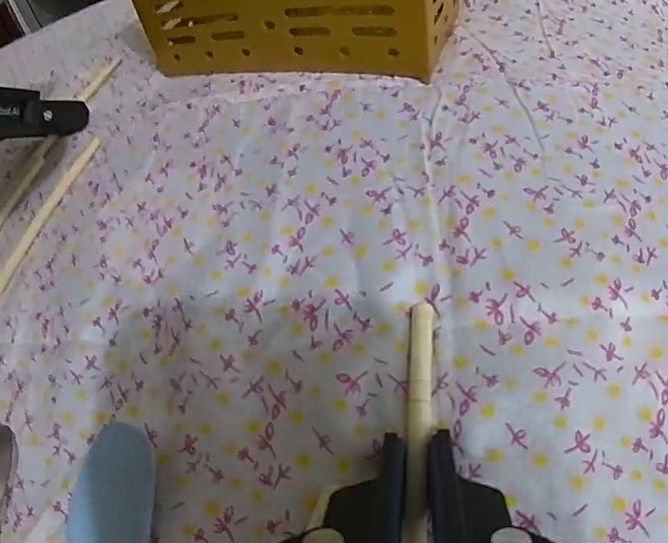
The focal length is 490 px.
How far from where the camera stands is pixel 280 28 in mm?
205

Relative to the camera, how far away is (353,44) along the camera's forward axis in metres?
0.201

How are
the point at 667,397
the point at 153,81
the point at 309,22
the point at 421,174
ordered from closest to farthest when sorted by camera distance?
the point at 667,397
the point at 421,174
the point at 309,22
the point at 153,81

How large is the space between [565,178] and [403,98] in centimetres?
7.5

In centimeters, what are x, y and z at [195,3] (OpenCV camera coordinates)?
(-7.0, -12.8, 20.6)

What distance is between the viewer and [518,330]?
129 millimetres

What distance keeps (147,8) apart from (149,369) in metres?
0.183

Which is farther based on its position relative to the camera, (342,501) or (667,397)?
(667,397)

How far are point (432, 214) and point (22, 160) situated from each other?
0.780 feet

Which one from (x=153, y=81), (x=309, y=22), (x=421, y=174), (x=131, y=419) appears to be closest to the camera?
(x=131, y=419)

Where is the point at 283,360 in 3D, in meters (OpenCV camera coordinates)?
(-0.015, 0.025, 0.141)

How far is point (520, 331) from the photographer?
0.423 ft

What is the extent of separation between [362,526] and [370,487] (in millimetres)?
12

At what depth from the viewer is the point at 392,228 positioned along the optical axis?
158mm

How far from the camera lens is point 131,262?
0.175 m

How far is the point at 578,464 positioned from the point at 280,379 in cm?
8.4

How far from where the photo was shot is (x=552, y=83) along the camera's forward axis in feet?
0.607

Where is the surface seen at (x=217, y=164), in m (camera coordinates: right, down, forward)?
(-0.048, -0.043, 0.194)

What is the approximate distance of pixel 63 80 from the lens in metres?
0.286

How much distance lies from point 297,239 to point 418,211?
4.1 cm

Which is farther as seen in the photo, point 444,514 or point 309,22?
point 309,22

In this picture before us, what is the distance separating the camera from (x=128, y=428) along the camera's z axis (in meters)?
0.127
